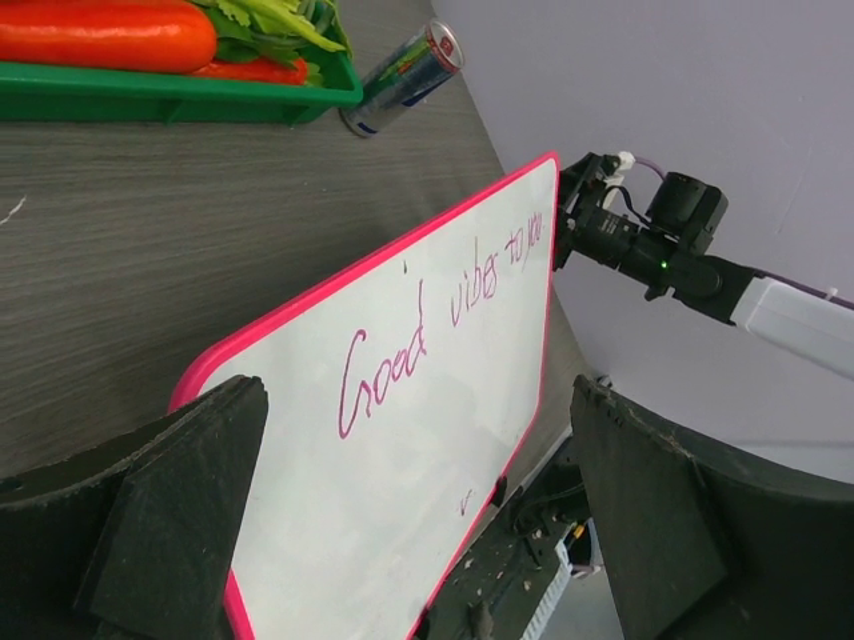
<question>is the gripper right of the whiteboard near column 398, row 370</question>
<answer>yes</answer>
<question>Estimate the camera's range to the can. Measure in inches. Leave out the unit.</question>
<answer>19.4</answer>
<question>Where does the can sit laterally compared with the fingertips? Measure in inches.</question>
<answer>right: 0.3</answer>
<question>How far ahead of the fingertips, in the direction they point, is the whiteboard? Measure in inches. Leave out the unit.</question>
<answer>3.2</answer>
